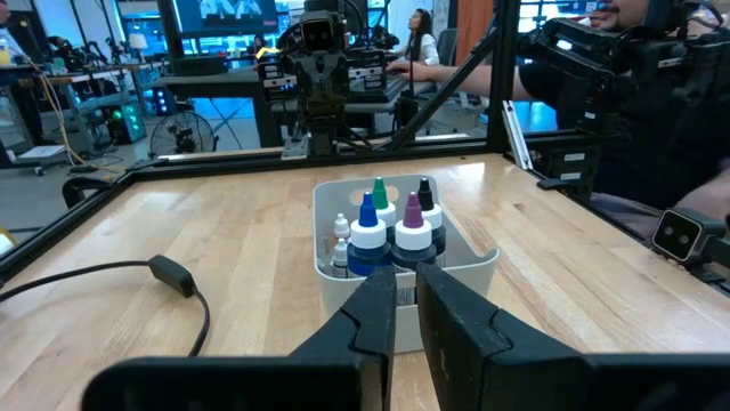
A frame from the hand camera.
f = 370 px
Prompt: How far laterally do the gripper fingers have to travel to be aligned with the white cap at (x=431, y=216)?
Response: 3.9 centimetres to the right.

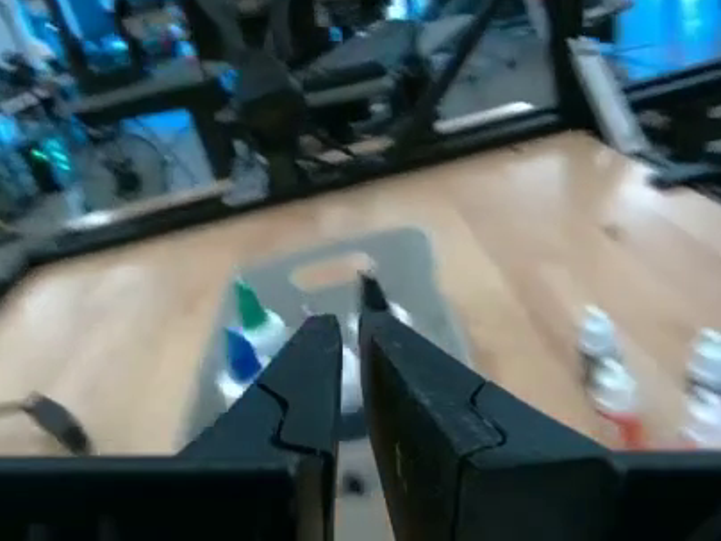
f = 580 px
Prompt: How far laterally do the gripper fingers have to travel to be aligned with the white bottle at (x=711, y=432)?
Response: 16.6 centimetres to the right.

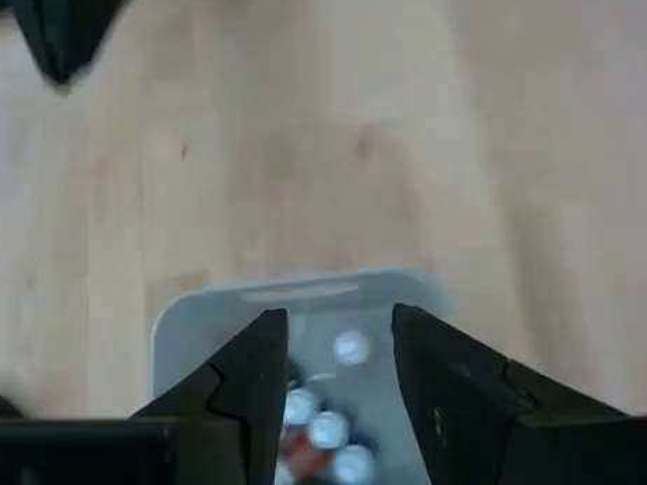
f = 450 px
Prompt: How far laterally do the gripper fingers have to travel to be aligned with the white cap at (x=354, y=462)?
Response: 1.9 centimetres to the right.

